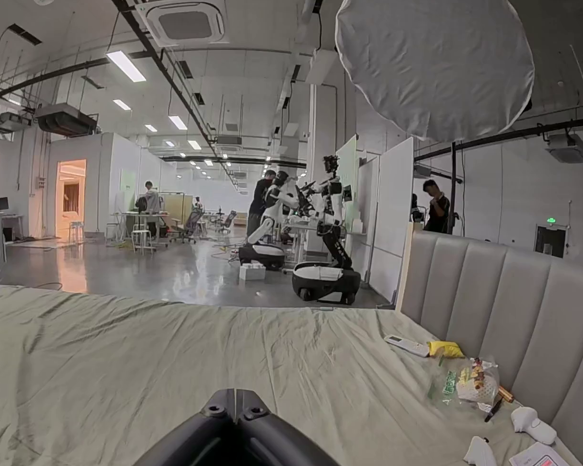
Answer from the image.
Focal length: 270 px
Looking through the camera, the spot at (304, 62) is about 584.0 cm away.
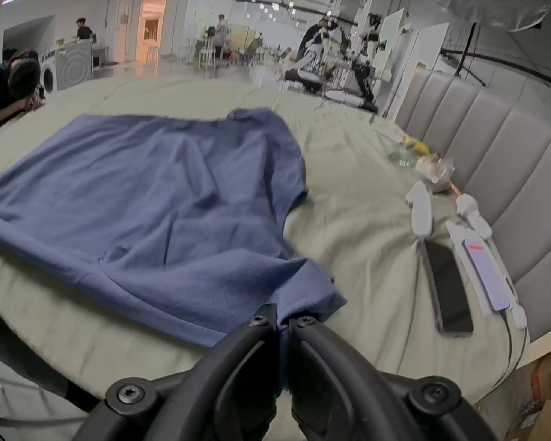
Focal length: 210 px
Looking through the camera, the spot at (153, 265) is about 18.5 cm away.
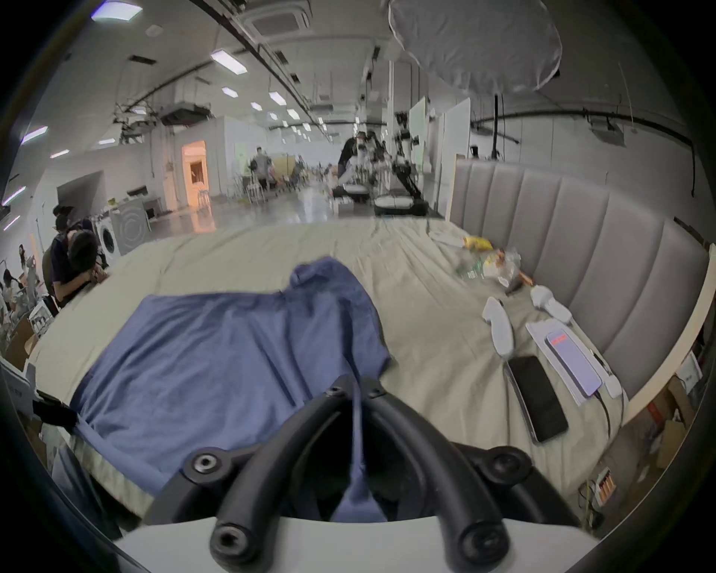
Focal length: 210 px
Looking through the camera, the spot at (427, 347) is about 33.3 cm away.
